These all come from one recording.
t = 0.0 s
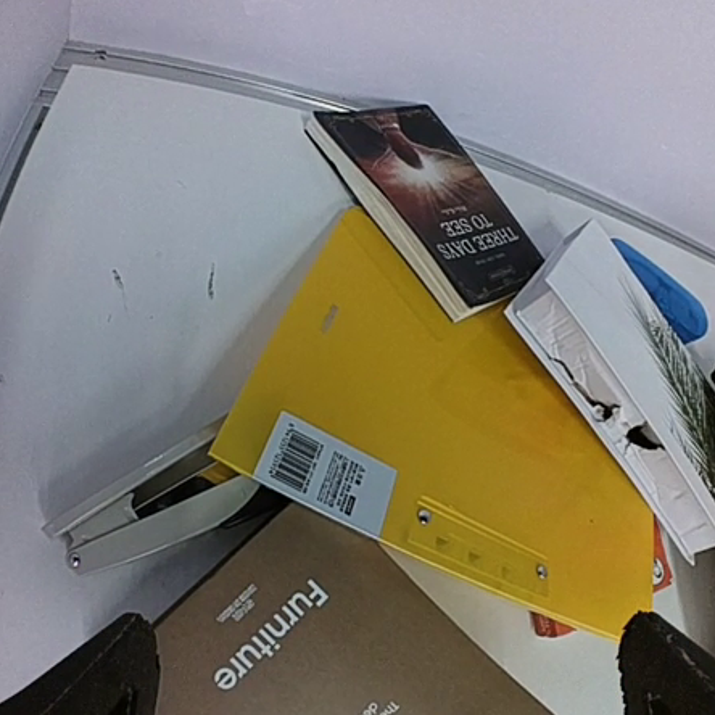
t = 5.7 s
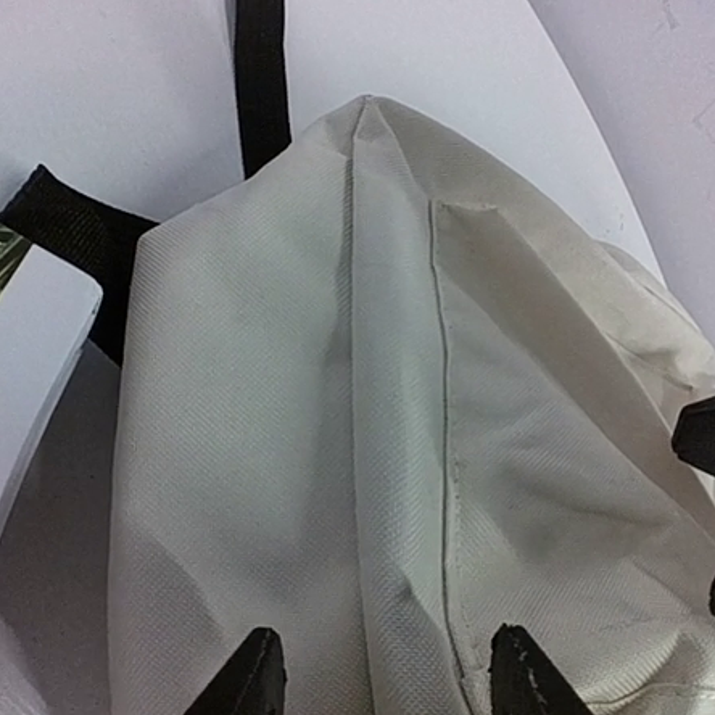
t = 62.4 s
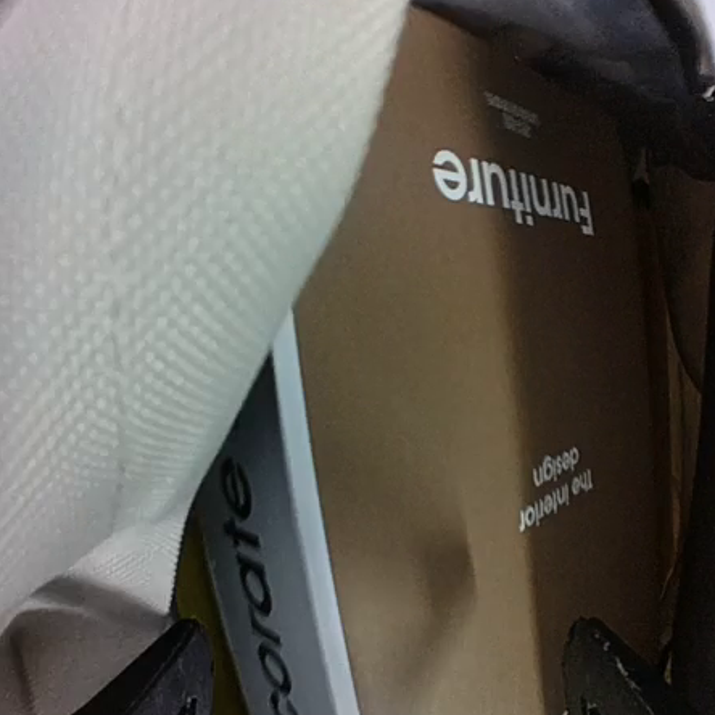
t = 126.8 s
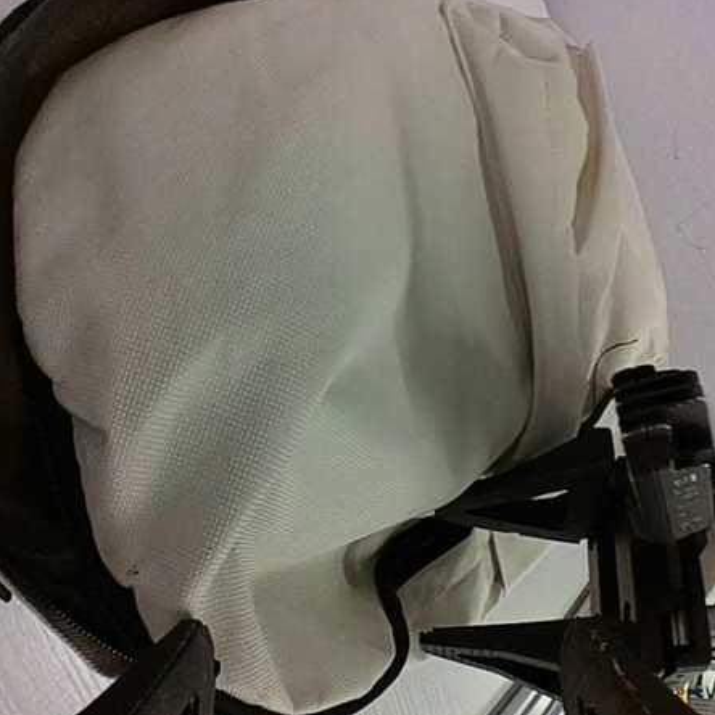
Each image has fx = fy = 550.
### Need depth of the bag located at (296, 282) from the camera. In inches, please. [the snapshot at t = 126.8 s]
5.2in

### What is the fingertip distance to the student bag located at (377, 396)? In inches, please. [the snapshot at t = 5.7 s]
2.0in

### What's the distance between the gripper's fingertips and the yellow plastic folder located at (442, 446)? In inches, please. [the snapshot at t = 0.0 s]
9.0in

